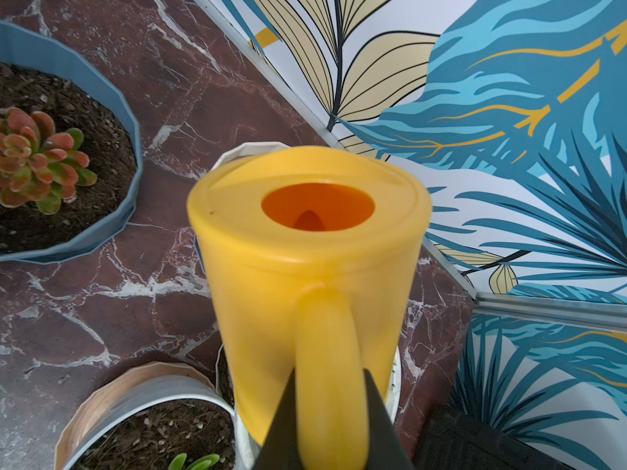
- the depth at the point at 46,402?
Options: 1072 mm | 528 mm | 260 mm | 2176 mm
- 260 mm
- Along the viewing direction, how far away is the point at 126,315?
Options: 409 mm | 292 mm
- 292 mm
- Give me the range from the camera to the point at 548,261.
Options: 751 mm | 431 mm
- 431 mm
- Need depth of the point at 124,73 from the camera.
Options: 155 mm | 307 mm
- 307 mm
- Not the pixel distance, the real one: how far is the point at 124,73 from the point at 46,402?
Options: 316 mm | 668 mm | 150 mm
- 316 mm
